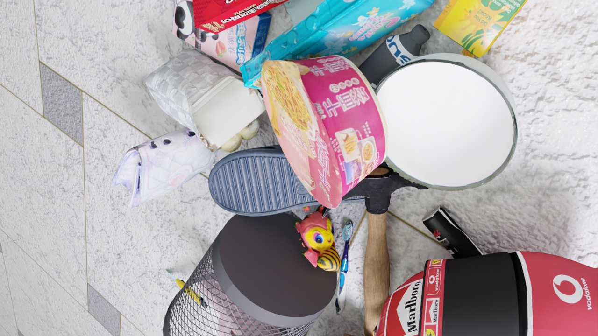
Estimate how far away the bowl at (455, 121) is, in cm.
46.3
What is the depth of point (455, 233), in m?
0.53
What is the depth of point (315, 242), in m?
0.61
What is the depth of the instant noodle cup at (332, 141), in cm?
48.6
